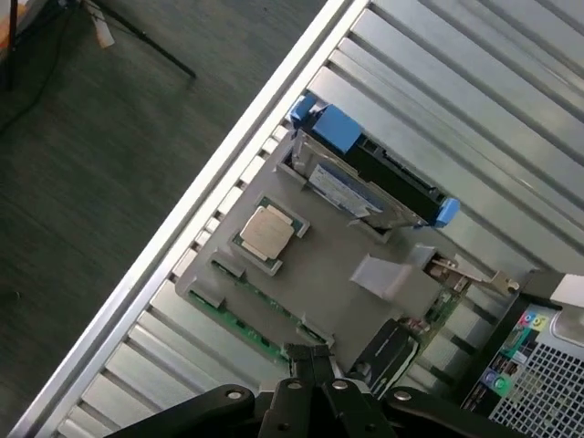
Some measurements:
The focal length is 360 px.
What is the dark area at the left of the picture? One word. Floor
does the surface at (x=418, y=29) sit closer to the lens than the surface at (x=429, y=305) does
Answer yes or no. No.
which one closer to camera, the processor chip seen at (x=266, y=232) or the dark floor seen at (x=81, y=182)? Comparing the processor chip seen at (x=266, y=232) with the dark floor seen at (x=81, y=182), the nearer to the camera is the processor chip.
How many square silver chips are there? Just one
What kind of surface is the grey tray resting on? A ridged metal table
Report the depth value at the ram seen at (x=240, y=325). The distance between the lens and the ram seen at (x=240, y=325) is 13.8 inches.
Is the surface at (x=183, y=57) nearer the camera than the surface at (x=452, y=398) is? Answer yes or no. No.
